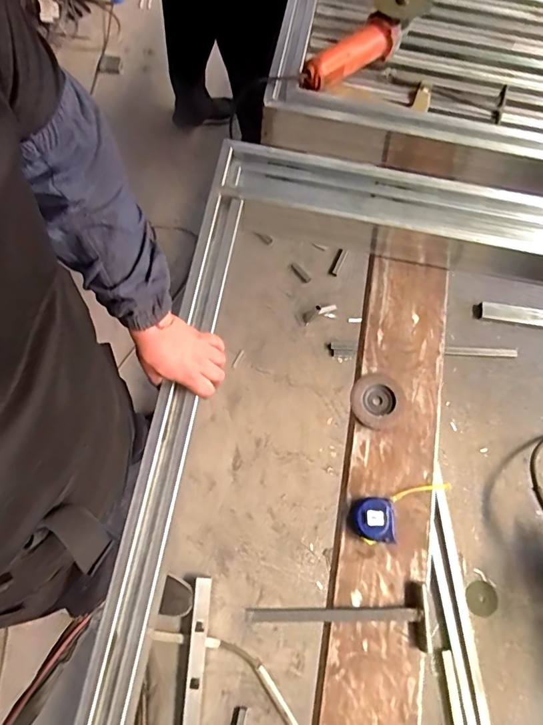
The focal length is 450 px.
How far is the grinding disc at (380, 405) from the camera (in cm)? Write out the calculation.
Edge pixels: (377, 373), (377, 430)
True size ≈ 9.9 cm
Apparent size = 430 - 373 = 57 px
Depth = focal length × true size / apparent size = 450 × 9.9 / 57 = 78.2 cm
